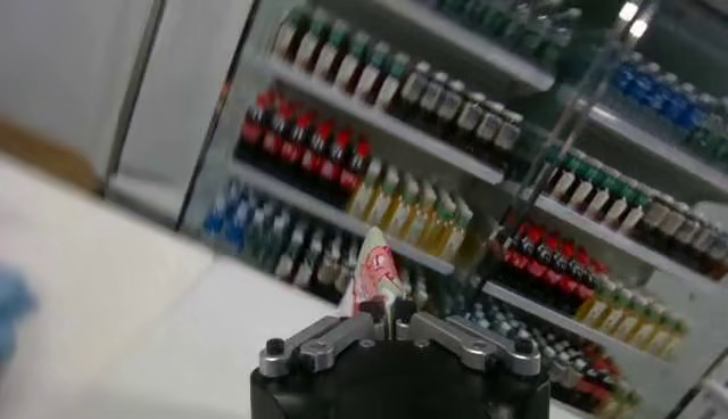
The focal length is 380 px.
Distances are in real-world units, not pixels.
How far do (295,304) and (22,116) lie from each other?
207.9cm

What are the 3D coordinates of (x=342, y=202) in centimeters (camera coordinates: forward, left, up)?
(130.6, 7.4, 4.7)

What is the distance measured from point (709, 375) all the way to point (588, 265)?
22.08 inches

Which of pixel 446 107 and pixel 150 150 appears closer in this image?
pixel 446 107

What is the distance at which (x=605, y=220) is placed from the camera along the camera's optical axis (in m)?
1.338

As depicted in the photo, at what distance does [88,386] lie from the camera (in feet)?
1.061

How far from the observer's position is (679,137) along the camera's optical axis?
1.298 m

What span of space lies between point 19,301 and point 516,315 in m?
1.630

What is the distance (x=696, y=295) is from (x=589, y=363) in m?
0.508

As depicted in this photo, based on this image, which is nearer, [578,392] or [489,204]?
[489,204]

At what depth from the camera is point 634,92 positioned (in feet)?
4.088

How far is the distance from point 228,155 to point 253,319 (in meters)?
0.887

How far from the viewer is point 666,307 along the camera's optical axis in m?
1.405

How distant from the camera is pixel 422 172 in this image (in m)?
1.557

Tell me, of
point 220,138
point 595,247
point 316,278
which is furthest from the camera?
point 595,247

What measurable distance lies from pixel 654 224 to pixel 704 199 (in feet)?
1.646

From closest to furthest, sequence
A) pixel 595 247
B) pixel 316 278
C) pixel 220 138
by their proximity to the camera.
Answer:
pixel 220 138, pixel 316 278, pixel 595 247

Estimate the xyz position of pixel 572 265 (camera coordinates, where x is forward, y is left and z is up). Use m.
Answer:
(1.369, -0.765, -0.183)

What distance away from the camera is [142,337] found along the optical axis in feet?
1.287

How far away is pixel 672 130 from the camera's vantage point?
1.290 m

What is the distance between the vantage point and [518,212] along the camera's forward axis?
118.0cm

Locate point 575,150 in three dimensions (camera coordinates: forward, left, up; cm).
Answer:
(128.7, -72.7, 22.3)

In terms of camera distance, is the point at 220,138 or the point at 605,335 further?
the point at 605,335
